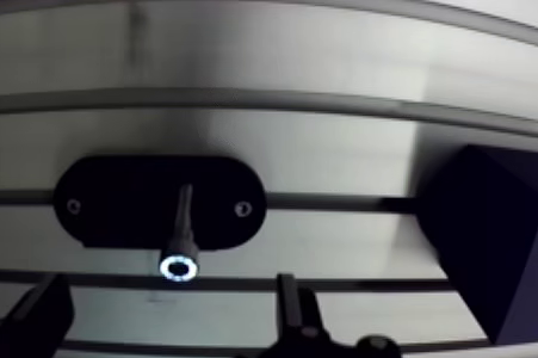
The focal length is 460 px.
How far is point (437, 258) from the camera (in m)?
0.245
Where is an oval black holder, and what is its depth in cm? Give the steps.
Location: (119, 190)
Opposite edges: (158, 249), (160, 156)
Size in the image = √((160 − 158)² + (249 − 156)²) = 93 px
True size ≈ 4.5 cm
Distance from the camera = focal length × true size ÷ size in the image = 460 × 4.5 ÷ 93 = 22.3 cm
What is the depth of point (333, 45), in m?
0.190
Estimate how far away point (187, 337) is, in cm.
26.3
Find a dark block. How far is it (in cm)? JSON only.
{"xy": [531, 226], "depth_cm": 16.2}
